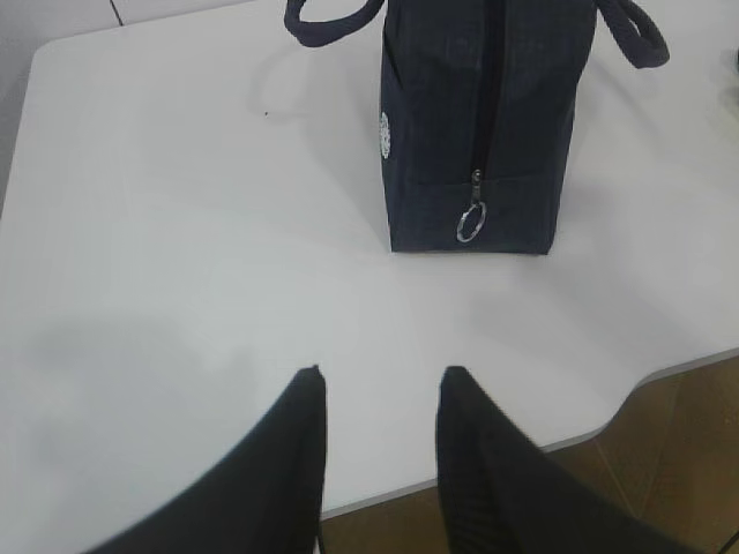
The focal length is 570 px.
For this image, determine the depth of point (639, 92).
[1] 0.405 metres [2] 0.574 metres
2
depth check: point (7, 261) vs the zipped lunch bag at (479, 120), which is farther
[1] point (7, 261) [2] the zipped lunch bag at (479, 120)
1
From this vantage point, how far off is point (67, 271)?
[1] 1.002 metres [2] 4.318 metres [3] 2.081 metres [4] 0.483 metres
4
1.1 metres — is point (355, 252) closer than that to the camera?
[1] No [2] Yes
2
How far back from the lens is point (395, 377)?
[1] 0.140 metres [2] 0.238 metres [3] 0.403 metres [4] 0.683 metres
3
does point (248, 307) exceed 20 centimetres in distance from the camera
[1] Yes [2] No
1
